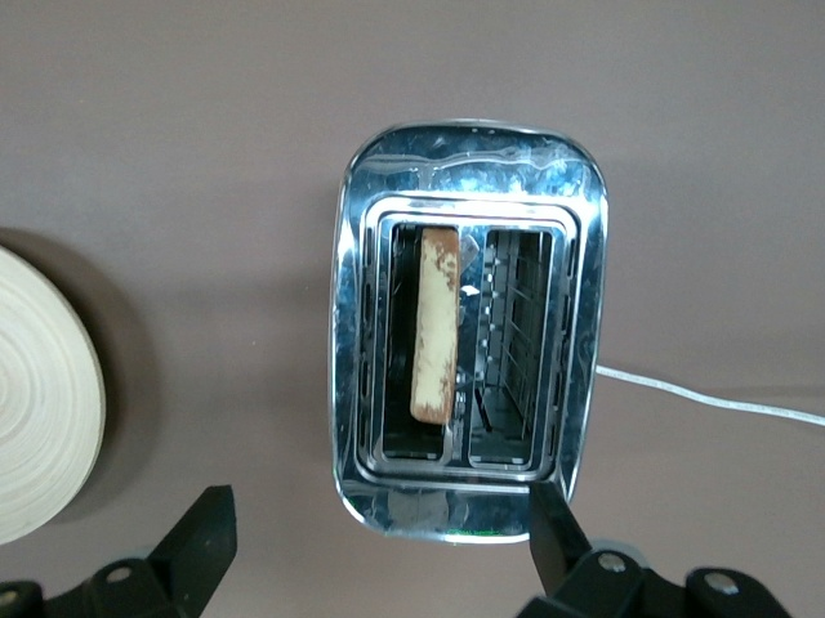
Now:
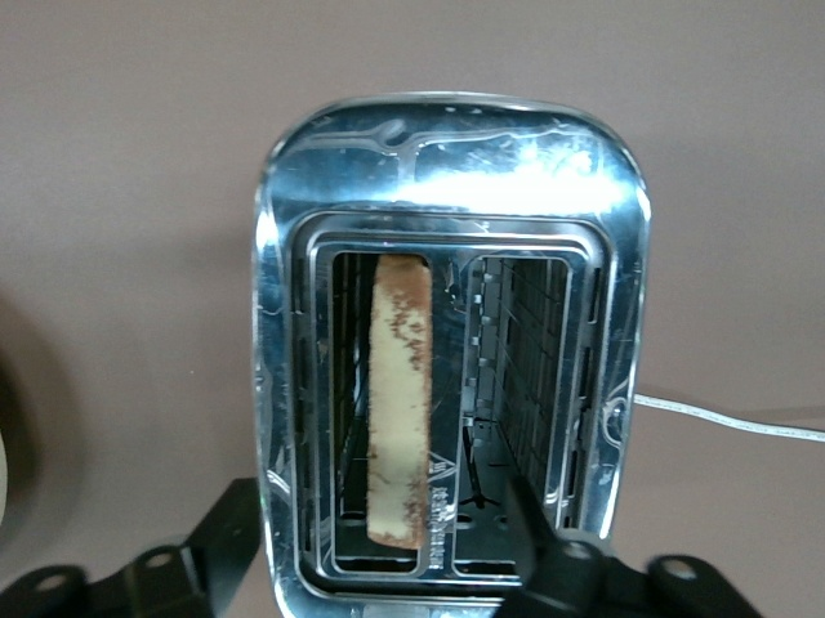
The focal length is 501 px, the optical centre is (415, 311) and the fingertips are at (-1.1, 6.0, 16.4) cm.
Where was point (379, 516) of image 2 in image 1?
[423, 390]
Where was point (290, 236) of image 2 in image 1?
[363, 212]
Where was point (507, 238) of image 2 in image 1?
[511, 217]
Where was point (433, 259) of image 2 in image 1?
[461, 229]
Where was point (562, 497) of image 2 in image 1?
[549, 406]
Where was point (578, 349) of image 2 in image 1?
[559, 296]
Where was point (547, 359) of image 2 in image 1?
[538, 308]
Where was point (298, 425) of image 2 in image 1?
[361, 347]
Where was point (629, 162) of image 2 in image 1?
[593, 167]
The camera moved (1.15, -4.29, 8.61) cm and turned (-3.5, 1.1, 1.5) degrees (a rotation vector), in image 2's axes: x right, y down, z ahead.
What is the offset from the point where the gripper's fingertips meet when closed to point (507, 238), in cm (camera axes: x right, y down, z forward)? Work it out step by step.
Same point in image 1: (511, 217)
Lens distortion: small
Without the rotation = (511, 217) rotated by (3.5, -1.1, -1.5) degrees = (499, 183)
Parallax in y = 183 - 238 = -55 px
Pixels from centre = 183 - 311 = -128 px
Depth = (focal length * move down - pixels from centre * move ahead) / parallax = (501 * (-4.29) - (-128) * 8.61) / (-55) = (-2149.29 - (-1102.08)) / (-55) = -1047.21 / (-55) = 19.0 cm
Right of the camera = (x - centre x) * depth / focal length = (507 - 415) * 19.0 / 501 = 3.5 cm
Down from the camera = (y - centre y) * depth / focal length = (238 - 311) * 19.0 / 501 = -2.8 cm
Offset = (right, down, depth) - fingertips = (3.5, -2.8, 19.0) - (-1.1, 6.0, 16.4) = (4.6, -8.8, 2.6) cm
Is that point where the fingertips would close? no
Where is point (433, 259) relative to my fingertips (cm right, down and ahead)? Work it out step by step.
Same point in image 1: (461, 229)
Lens distortion: small
Without the rotation = (461, 229) rotated by (3.5, -1.1, -1.5) degrees = (449, 196)
Parallax in y = 196 - 259 = -63 px
Pixels from centre = 196 - 311 = -115 px
Depth = (focal length * move down - pixels from centre * move ahead) / parallax = (501 * (-4.29) - (-115) * 8.61) / (-63) = (-2149.29 - (-990.15)) / (-63) = -1159.14 / (-63) = 18.4 cm
Right of the camera = (x - centre x) * depth / focal length = (433 - 415) * 18.4 / 501 = 0.7 cm
Down from the camera = (y - centre y) * depth / focal length = (259 - 311) * 18.4 / 501 = -1.9 cm
Offset = (right, down, depth) - fingertips = (0.7, -1.9, 18.4) - (-1.1, 6.0, 16.4) = (1.8, -7.9, 2.0) cm
Is that point where the fingertips would close? no
